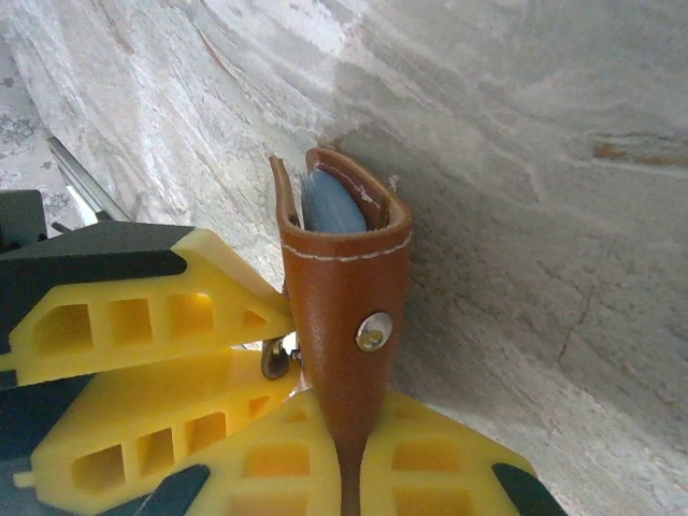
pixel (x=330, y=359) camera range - 6.5 cm
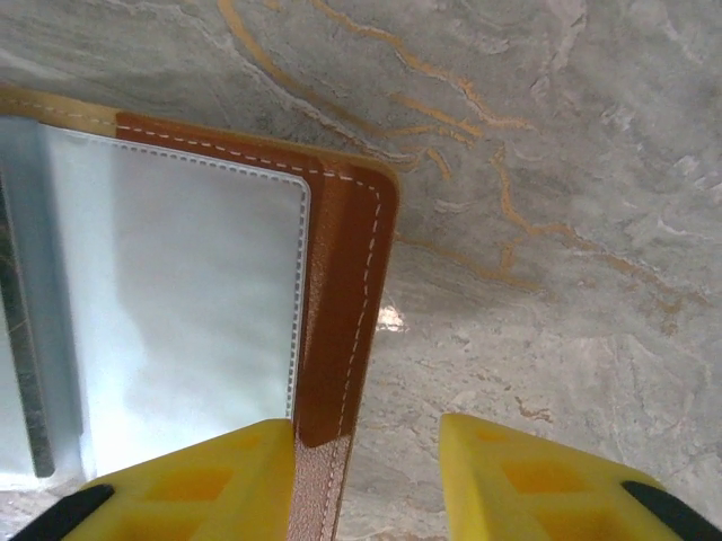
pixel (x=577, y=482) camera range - 6.5 cm
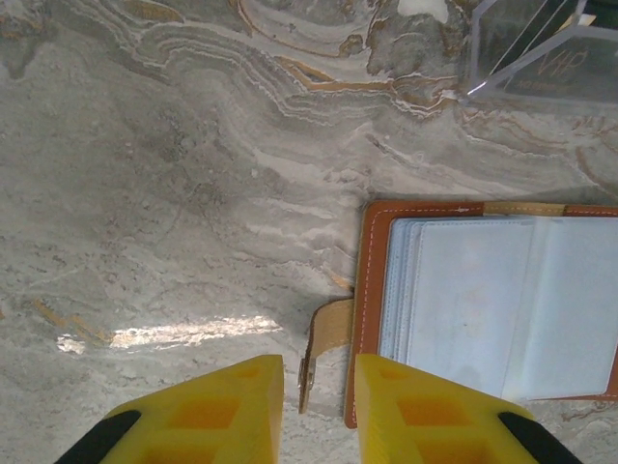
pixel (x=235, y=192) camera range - 13.4 cm
